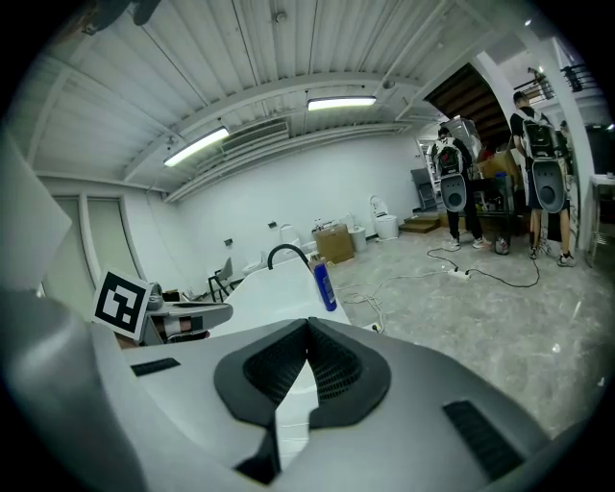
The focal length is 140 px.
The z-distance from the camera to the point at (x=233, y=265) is 3.18 m.
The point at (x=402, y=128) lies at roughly 2.67 m from the camera.
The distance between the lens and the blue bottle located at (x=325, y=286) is 0.49 m.
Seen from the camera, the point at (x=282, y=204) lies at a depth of 3.06 m.
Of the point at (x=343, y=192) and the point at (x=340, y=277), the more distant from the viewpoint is the point at (x=343, y=192).
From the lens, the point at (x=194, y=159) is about 2.22 m away.
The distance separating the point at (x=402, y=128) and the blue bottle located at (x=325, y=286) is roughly 4.46 m.
